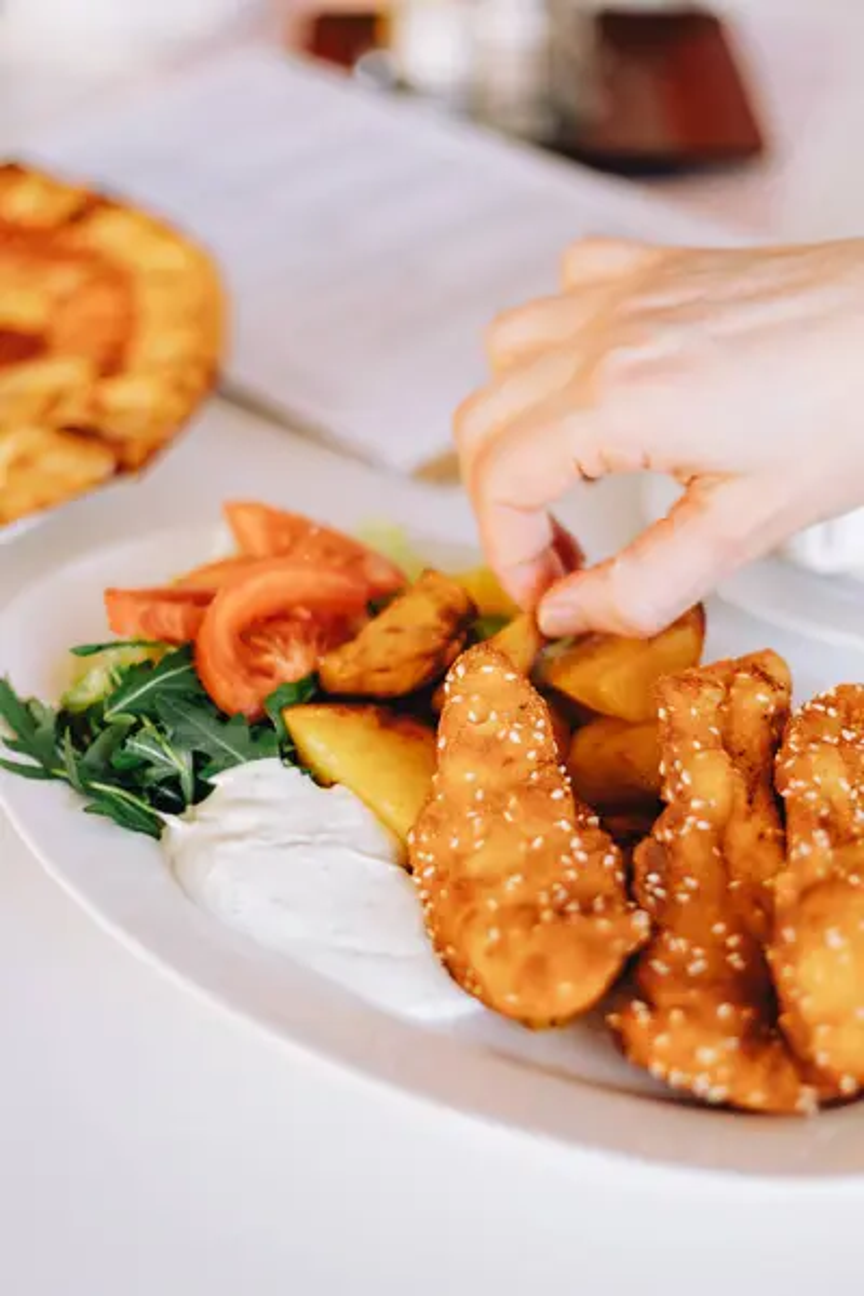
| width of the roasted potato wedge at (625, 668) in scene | 24 millimeters |
